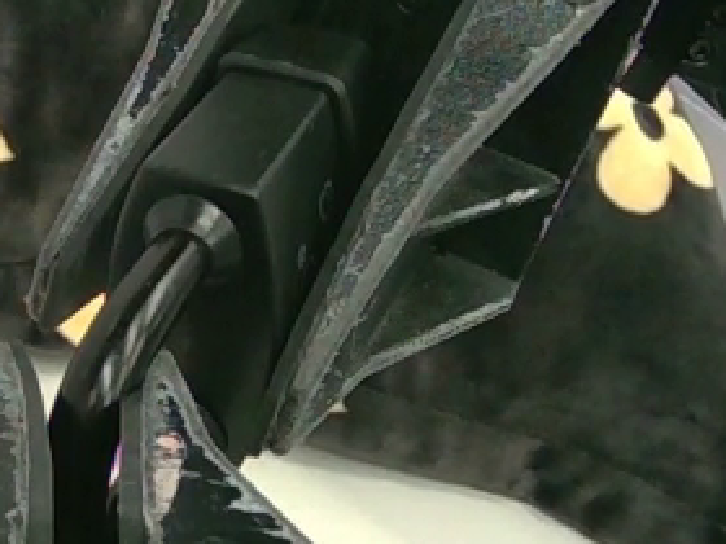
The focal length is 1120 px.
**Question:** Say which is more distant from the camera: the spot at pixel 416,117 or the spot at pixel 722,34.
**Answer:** The spot at pixel 722,34.

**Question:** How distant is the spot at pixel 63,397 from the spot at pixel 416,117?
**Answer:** Approx. 7.0 centimeters.

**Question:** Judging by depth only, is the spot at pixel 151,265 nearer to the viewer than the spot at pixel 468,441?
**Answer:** Yep.

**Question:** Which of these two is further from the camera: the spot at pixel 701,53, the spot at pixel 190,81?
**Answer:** The spot at pixel 701,53.

